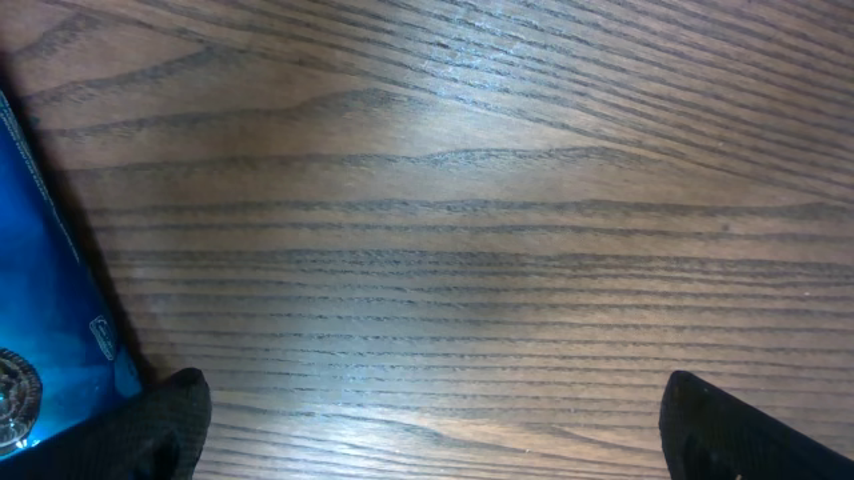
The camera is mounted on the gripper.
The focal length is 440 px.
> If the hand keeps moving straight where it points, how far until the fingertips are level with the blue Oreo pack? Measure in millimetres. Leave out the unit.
24
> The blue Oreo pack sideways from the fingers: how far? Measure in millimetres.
left by 104
